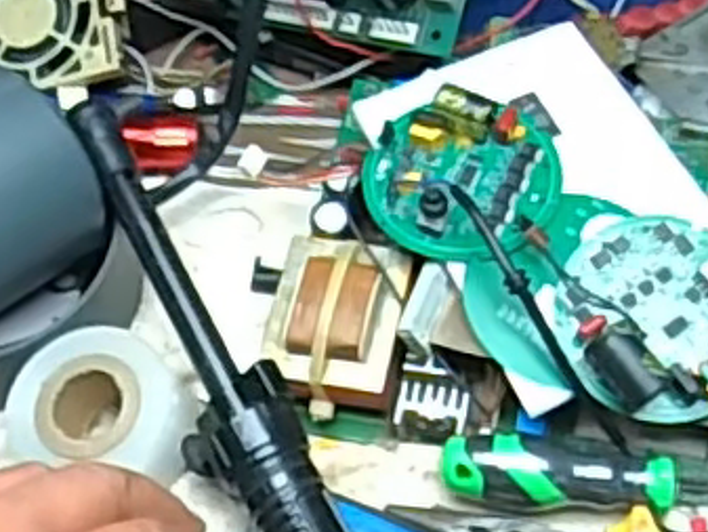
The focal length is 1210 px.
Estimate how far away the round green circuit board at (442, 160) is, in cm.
44.1
